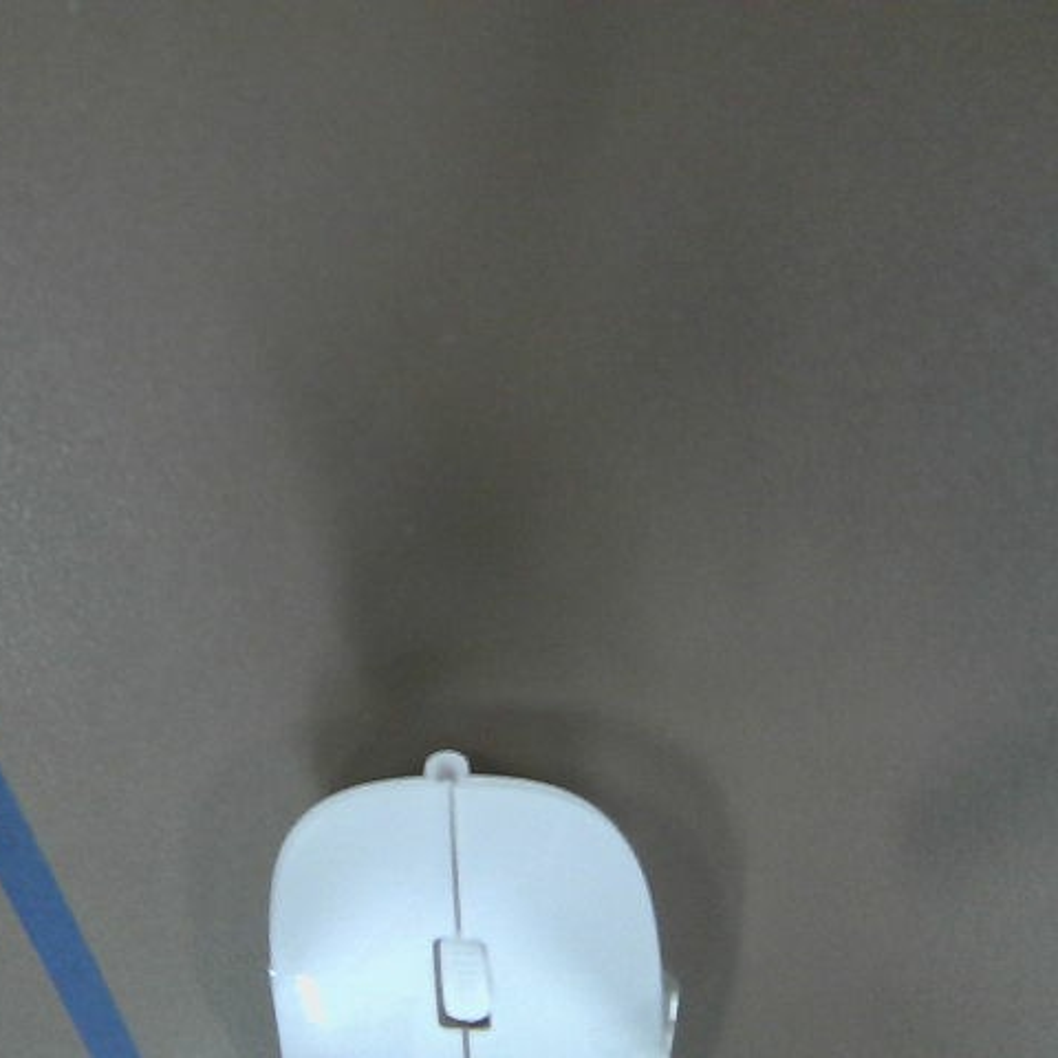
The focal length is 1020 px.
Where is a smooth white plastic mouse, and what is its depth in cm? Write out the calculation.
Position in the image: (461, 913)
Endpoints: (272, 904), (651, 904)
Span in pixels = 651 - 272 = 379 px
True span ≈ 5.3 cm
Distance = focal length * true span / span in pixels = 1020 * 5.3 / 379 = 14.3 cm
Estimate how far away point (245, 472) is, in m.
0.131
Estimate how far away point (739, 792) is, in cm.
15.3
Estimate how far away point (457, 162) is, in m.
0.110
